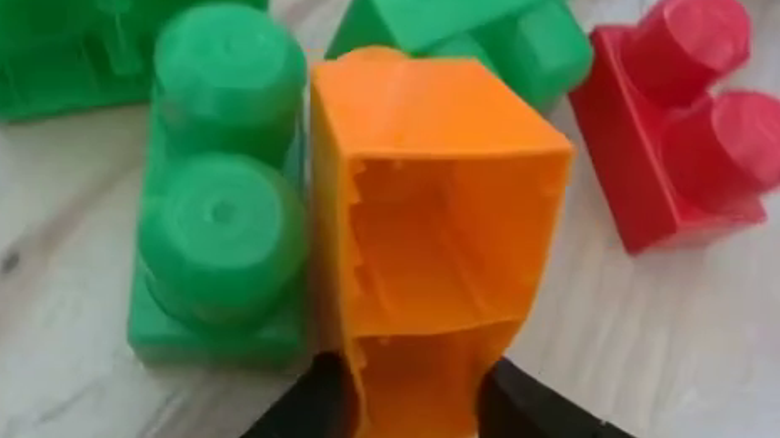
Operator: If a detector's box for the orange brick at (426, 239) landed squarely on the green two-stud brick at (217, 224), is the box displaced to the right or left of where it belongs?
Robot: left
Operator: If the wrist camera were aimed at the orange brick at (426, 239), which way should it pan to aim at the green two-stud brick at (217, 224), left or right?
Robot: left
